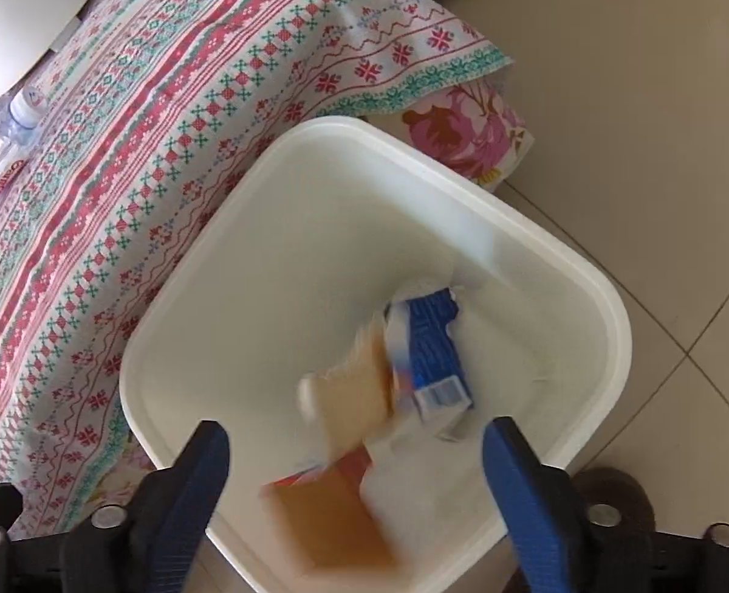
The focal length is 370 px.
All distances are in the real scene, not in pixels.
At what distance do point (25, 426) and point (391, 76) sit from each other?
31.8 centimetres

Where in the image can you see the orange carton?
(339, 506)

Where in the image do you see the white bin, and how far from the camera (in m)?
[588, 318], 0.173 m

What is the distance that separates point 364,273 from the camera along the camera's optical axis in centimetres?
34.6

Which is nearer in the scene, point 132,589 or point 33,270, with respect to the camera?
point 132,589

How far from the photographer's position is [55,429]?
21.0 centimetres

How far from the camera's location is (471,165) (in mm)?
291

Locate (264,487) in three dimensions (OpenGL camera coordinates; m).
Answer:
(-0.063, -0.121, -0.243)

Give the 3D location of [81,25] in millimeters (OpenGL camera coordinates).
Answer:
(-282, 273, -286)

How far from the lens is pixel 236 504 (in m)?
0.213

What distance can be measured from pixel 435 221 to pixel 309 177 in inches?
3.14

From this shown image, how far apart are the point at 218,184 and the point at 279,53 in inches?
3.14

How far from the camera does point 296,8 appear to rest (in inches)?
7.31

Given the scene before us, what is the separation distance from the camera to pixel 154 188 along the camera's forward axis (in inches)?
7.79

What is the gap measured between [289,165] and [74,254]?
138mm

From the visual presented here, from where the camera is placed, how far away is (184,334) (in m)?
0.254

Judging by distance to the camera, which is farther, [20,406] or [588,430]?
[20,406]

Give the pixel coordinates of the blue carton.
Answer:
[433, 354]

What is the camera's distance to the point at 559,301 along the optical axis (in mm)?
197

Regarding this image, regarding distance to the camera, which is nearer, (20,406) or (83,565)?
(83,565)
